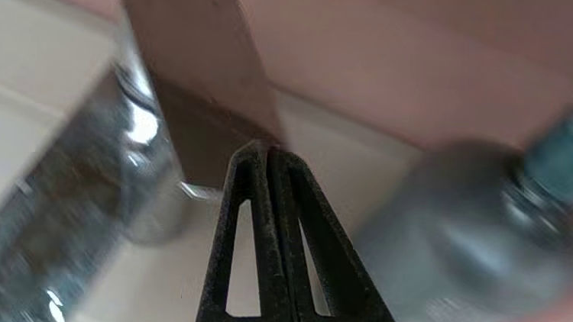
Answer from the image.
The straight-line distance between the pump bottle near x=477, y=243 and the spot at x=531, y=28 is 12 cm.
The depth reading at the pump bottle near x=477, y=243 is 15 cm.
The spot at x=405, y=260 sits 18 cm from the camera.
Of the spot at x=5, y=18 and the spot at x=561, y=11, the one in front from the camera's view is the spot at x=561, y=11.
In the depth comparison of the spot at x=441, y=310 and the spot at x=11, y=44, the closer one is the spot at x=441, y=310.
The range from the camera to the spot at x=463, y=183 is 16 cm.
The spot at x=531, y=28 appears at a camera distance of 22 cm.
